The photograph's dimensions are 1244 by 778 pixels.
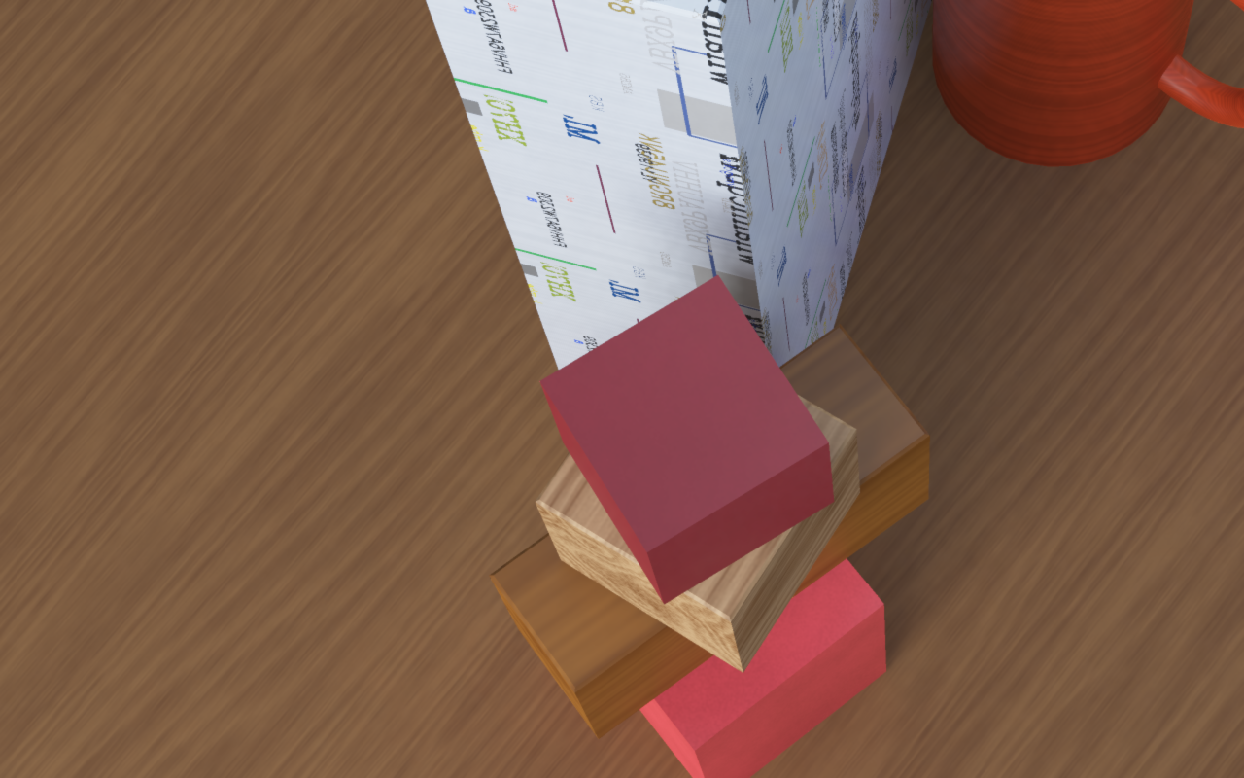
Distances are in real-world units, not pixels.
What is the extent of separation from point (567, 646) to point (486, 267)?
0.18 meters

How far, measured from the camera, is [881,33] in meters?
0.70

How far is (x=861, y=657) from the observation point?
692 mm

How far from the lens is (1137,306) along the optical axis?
0.75 m

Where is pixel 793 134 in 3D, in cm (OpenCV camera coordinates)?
(3.6, -5.3, 59.8)

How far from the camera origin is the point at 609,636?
2.006ft

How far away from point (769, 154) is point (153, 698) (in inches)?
10.23

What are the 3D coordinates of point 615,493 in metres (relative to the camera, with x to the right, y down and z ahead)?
(-0.001, 0.019, 0.531)

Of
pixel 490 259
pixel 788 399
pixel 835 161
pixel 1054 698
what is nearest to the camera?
pixel 788 399

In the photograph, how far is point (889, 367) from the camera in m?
0.75

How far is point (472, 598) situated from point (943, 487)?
0.12 metres

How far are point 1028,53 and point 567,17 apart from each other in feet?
0.76

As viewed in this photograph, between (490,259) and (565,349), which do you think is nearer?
(565,349)

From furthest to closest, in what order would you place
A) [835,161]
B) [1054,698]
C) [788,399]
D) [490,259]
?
[490,259]
[1054,698]
[835,161]
[788,399]

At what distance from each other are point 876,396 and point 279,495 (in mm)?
199

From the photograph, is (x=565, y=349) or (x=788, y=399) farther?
(x=565, y=349)

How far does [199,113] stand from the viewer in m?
0.79

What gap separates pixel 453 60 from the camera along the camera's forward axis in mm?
535

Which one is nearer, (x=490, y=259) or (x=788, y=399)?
(x=788, y=399)

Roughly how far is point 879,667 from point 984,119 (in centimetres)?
14.8

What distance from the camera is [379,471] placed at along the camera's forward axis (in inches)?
29.76

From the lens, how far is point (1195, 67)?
30.31 inches

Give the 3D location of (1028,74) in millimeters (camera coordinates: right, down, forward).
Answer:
(101, -78, 713)
